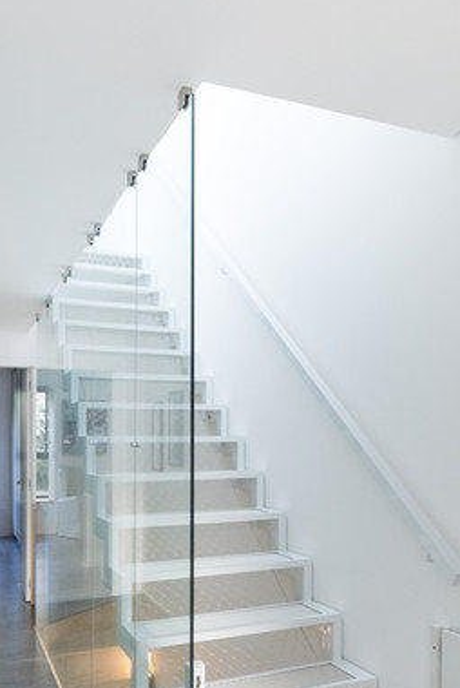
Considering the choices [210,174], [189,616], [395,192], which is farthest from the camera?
[210,174]

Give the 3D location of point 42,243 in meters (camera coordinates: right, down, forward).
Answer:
(-0.93, -0.47, 3.91)

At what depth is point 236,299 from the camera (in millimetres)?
3874

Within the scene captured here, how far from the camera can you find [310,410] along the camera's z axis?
3.07 m

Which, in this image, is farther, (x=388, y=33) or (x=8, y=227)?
(x=8, y=227)

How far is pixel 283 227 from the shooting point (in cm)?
343

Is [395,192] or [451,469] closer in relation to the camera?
[451,469]

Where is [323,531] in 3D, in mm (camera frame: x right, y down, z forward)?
(390, 785, 2882)

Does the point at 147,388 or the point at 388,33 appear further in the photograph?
the point at 147,388

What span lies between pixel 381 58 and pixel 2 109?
114cm

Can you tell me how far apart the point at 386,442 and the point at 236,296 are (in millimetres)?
1587

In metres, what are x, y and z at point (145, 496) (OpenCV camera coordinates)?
(-0.27, 0.50, 2.28)

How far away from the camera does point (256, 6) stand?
1.76m

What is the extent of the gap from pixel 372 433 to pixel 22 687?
2755 mm

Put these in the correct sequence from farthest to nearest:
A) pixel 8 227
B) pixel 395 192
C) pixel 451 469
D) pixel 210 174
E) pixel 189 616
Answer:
pixel 210 174 → pixel 8 227 → pixel 395 192 → pixel 451 469 → pixel 189 616

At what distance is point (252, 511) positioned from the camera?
3.29 metres

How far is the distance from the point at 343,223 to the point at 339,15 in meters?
1.18

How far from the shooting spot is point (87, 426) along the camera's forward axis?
10.8ft

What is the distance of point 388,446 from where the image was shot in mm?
2460

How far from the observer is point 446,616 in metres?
2.07

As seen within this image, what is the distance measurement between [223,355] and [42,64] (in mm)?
2129

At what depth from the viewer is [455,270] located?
7.28 feet

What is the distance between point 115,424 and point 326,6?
5.26ft
